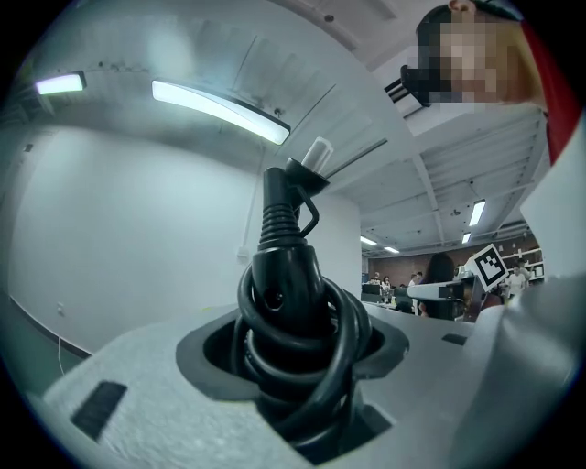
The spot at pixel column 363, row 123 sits 1101 mm from the camera.
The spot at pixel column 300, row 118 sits 1179 mm from the camera.
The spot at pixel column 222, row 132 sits 1330 mm from the camera.
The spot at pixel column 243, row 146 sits 1463 mm from the camera.
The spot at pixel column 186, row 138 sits 1091 mm from the camera.
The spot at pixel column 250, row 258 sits 1280 mm from the camera.
